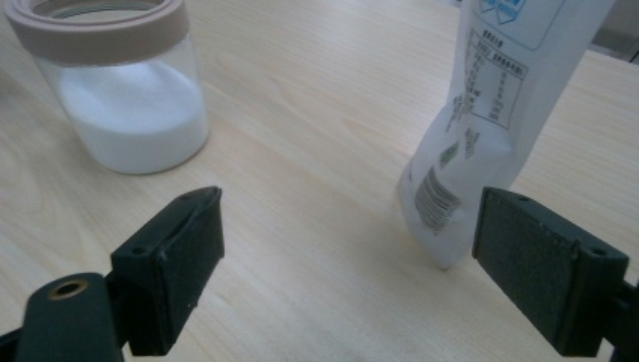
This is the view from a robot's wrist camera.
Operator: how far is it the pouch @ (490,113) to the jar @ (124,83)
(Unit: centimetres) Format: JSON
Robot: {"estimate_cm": 17.1}
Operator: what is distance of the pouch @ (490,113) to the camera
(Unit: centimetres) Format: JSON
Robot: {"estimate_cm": 12.8}
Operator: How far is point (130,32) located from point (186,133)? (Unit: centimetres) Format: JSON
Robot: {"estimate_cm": 6.8}
